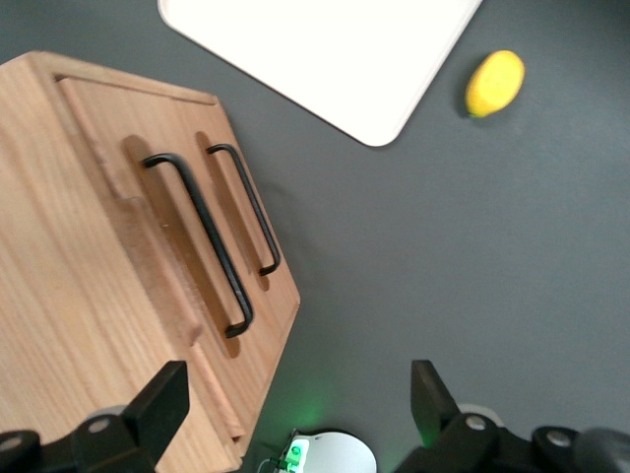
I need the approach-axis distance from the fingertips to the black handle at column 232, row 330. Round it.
Looks like 7 inches.

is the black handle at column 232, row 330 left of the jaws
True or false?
true

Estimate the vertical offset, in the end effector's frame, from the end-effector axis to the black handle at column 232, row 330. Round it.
Move 2 inches down.

